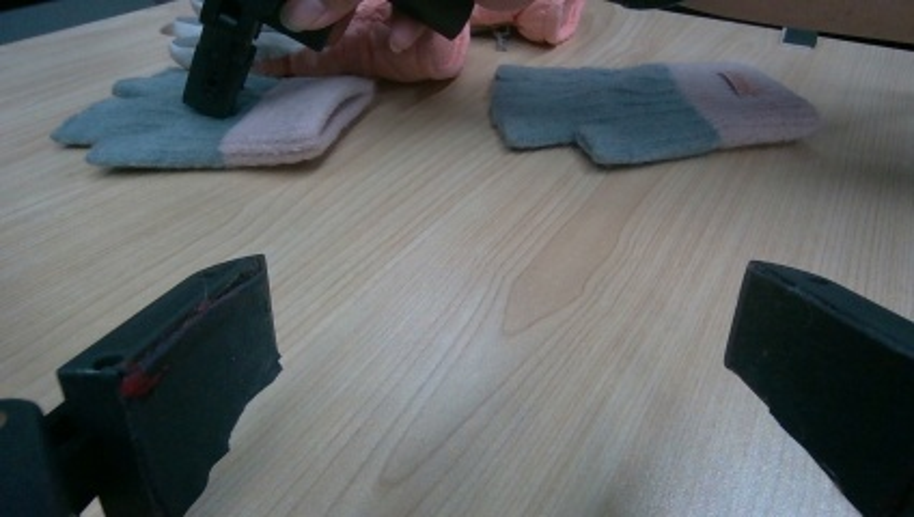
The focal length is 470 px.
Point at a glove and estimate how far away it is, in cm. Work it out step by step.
Pixel: (645, 113)
Endpoints: (490, 115), (815, 112)
Size in the image = √((815 − 490)² + (115 − 112)²) = 325 px
True size ≈ 16.8 cm
Distance = focal length × true size / size in the image = 470 × 16.8 / 325 = 24.3 cm
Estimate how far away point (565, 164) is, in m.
0.227
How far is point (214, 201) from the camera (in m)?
0.210
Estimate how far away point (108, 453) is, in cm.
5.7
